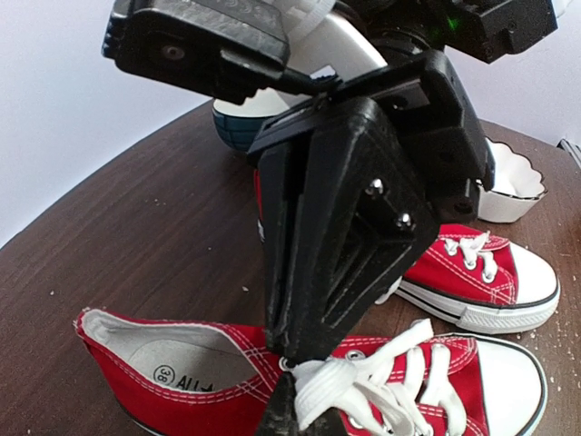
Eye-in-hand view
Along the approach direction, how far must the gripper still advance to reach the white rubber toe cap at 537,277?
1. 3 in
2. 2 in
1. 3 in
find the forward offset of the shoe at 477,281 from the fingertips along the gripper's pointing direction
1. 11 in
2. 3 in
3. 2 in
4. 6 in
2. 3 in
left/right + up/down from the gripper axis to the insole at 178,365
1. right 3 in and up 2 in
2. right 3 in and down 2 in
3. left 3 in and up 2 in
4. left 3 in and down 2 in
4. left 3 in and down 2 in
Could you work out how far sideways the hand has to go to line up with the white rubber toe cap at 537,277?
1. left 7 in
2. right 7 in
2. right 7 in
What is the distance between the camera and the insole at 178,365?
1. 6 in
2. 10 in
1. 6 in
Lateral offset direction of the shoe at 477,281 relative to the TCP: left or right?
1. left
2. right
2. right
